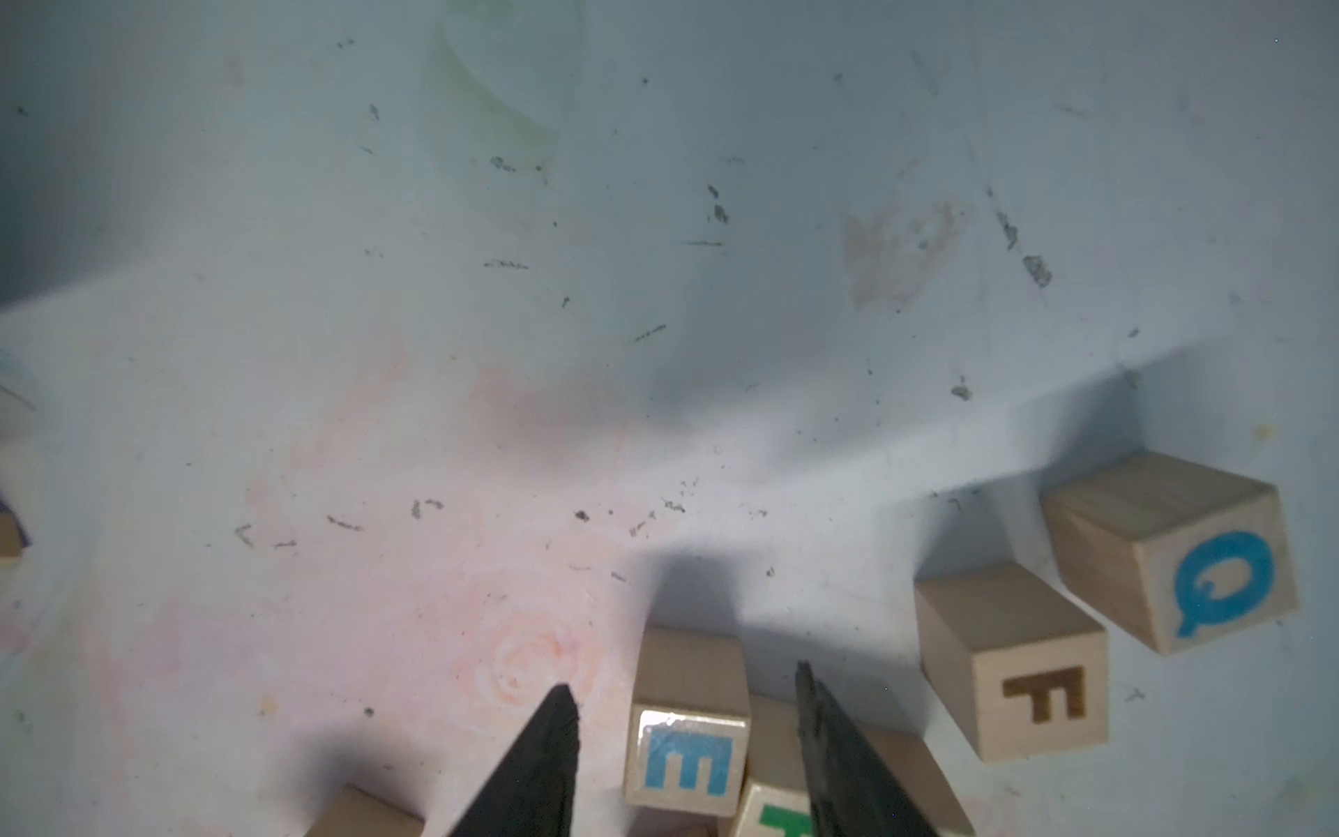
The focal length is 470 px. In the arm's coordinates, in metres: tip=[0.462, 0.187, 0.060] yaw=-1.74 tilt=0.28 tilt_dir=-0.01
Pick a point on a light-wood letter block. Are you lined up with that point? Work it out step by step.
Light-wood letter block: at (690, 687)
Going straight down, the gripper lands at: (683, 584)
Offset right in the picture ≈ 0.003 m
Offset up in the picture ≈ -0.016 m
Picture right, in the arm's axes = (cos(yaw), sin(yaw)) = (cos(-1.74), sin(-1.74)) = (-0.168, -0.986)
Picture up, in the arm's axes = (-sin(yaw), cos(yaw)) = (0.986, -0.168)
Move = offset right × picture right + offset up × picture up = 0.003 × (-0.168, -0.986) + (-0.016) × (0.986, -0.168) = (-0.016, 0.000) m
Goal = tip + move = (0.462, 0.187) + (-0.016, 0.000) = (0.446, 0.187) m
Length of the move = √((-0.016)² + 0.000²) = 0.016 m
Lined up (within 0.02 m)? 0.016 < 0.02, so yes
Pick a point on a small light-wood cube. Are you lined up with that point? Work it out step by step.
Small light-wood cube: at (1011, 643)
Going straight down, the gripper lands at: (683, 584)
Offset right in the picture ≈ 0.077 m
Offset up in the picture ≈ 0.003 m
Picture right, in the arm's axes = (cos(yaw), sin(yaw)) = (cos(-1.74), sin(-1.74)) = (-0.168, -0.986)
Picture up, in the arm's axes = (-sin(yaw), cos(yaw)) = (0.986, -0.168)
Move = offset right × picture right + offset up × picture up = 0.077 × (-0.168, -0.986) + 0.003 × (0.986, -0.168) = (-0.010, -0.076) m
Goal = tip + move = (0.462, 0.187) + (-0.010, -0.076) = (0.452, 0.111) m
Length of the move = √((-0.010)² + (-0.076)²) = 0.077 m
Lined up (within 0.02 m)? 0.077 ≥ 0.02, so no
